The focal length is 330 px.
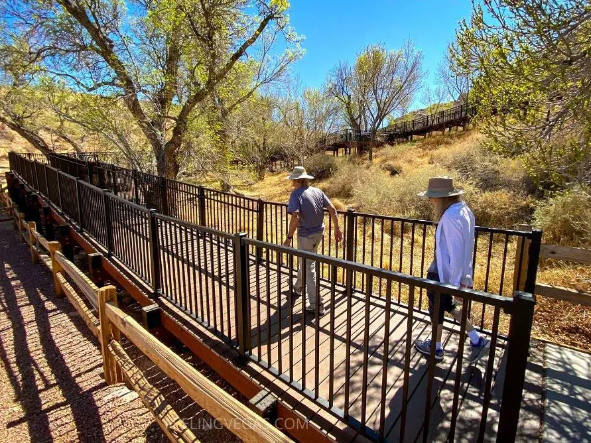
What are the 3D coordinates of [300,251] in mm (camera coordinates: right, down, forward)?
(41, 211, 2338)

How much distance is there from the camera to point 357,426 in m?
2.18

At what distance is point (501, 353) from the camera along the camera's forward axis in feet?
10.3

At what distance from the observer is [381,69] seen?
27.0 metres

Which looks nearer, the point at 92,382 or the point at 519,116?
the point at 92,382

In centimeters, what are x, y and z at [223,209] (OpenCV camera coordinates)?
(-139, -23, 646)

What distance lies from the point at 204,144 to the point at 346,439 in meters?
12.9

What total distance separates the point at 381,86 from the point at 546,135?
24.4m

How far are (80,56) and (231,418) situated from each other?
1322 centimetres

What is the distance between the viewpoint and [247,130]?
1952cm

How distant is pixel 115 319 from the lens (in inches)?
129

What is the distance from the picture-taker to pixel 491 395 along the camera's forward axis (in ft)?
8.46

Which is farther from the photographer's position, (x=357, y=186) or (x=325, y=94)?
(x=325, y=94)

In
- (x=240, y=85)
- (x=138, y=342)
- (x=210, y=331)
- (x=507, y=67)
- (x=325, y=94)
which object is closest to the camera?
(x=138, y=342)

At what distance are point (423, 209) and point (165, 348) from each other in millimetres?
11744

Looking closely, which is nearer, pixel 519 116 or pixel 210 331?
pixel 210 331

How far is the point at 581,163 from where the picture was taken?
17.0ft

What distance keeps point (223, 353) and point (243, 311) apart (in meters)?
0.55

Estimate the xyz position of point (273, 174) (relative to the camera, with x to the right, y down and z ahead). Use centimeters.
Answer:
(-200, -442, 3069)

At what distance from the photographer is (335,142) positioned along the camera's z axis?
32173 millimetres

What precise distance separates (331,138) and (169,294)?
29.9 meters

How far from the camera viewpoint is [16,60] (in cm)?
1204

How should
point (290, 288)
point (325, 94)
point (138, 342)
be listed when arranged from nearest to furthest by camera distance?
point (290, 288)
point (138, 342)
point (325, 94)
